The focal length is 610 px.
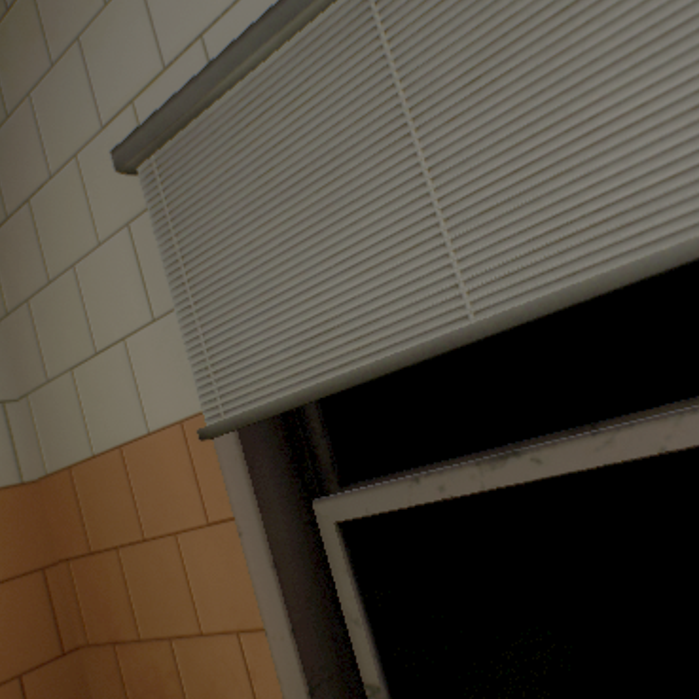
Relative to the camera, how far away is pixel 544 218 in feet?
2.85

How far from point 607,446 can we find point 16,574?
1565 millimetres

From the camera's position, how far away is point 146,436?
4.88ft

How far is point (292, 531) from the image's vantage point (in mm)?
1307

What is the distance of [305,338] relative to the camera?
111 cm

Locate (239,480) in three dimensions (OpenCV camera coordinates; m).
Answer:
(-0.24, 0.29, 1.28)

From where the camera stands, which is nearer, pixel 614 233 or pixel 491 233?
pixel 614 233

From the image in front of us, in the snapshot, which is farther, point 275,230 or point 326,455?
point 326,455

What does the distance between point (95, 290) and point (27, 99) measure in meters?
0.60

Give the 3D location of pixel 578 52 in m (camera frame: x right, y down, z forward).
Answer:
(0.30, -0.39, 0.84)

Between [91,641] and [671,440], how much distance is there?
1.59 meters

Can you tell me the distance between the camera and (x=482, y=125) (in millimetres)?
918

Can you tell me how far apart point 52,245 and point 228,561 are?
1.00 meters

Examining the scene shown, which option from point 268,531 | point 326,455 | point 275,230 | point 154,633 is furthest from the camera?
point 154,633

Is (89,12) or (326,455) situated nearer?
(326,455)

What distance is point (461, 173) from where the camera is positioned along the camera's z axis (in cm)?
94

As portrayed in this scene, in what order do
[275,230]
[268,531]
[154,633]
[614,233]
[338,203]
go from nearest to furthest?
[614,233], [338,203], [275,230], [268,531], [154,633]

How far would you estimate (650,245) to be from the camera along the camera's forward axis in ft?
2.61

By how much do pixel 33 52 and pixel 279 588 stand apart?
154cm

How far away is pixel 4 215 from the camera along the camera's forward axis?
1811 mm

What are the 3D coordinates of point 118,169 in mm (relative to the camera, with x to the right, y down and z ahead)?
(-498, -382, 1336)

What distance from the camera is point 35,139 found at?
1.70 metres

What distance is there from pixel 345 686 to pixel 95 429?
91 centimetres
